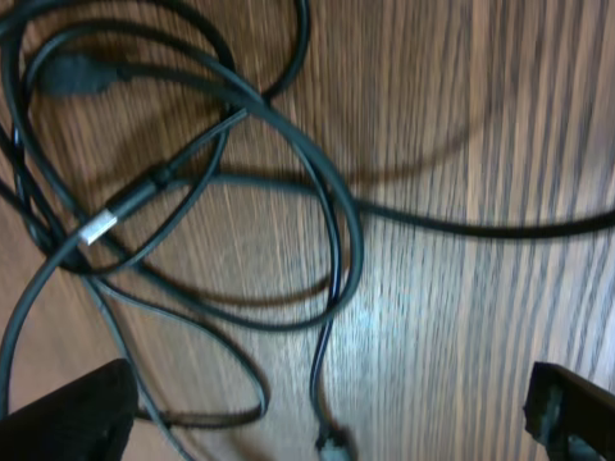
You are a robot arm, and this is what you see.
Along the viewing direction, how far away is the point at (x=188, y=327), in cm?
17.3 cm or so.
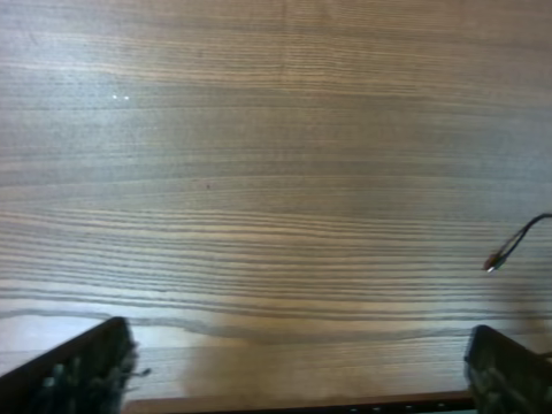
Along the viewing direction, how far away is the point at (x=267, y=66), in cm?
35.0 cm or so.
